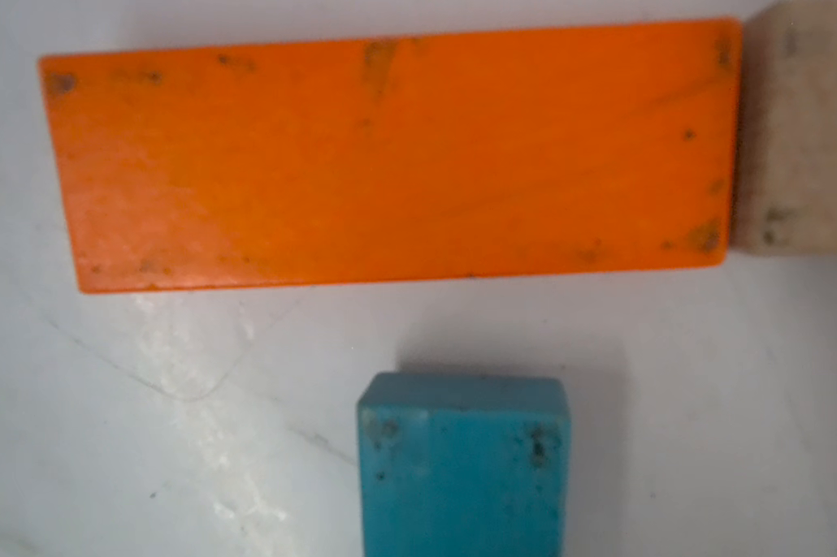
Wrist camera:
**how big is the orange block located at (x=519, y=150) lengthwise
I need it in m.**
about 0.087 m

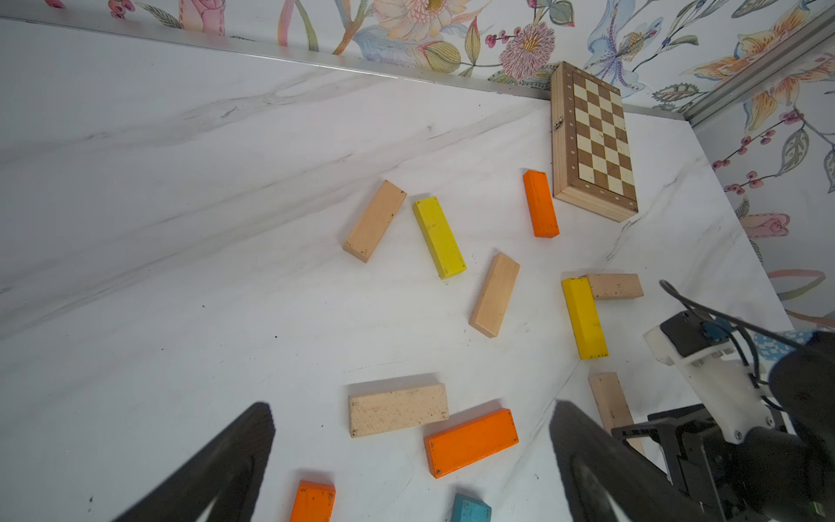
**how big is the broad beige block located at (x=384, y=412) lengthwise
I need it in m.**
about 0.087 m

